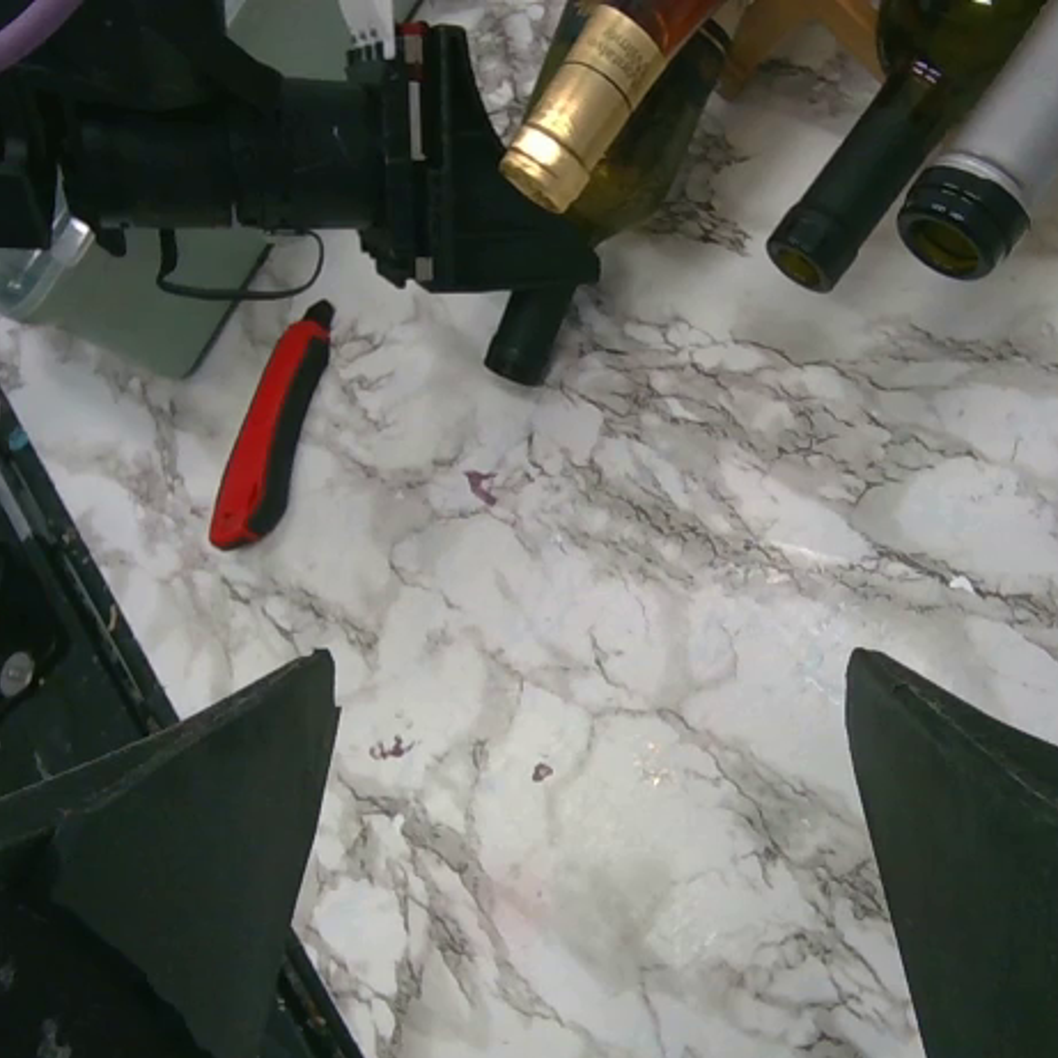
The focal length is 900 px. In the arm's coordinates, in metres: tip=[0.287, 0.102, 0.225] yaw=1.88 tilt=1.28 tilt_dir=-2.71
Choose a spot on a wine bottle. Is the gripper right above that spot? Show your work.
Wine bottle: pixel (627, 44)
Going straight down, the gripper lands at: (841, 810)
Offset right in the picture ≈ -0.017 m
Offset up in the picture ≈ 0.234 m
Picture right, in the arm's axes = (cos(yaw), sin(yaw)) = (cos(1.88), sin(1.88)) = (-0.304, 0.953)
Picture up, in the arm's axes = (-sin(yaw), cos(yaw)) = (-0.953, -0.304)
Move = offset right × picture right + offset up × picture up = -0.017 × (-0.304, 0.953) + 0.234 × (-0.953, -0.304) = (-0.218, -0.087) m
New position = tip + move = (0.287, 0.102) + (-0.218, -0.087) = (0.069, 0.015) m
Distance to move = √((-0.218)² + (-0.087)²) = 0.235 m
Lined up (within 0.02 m)? 0.235 ≥ 0.02, so no
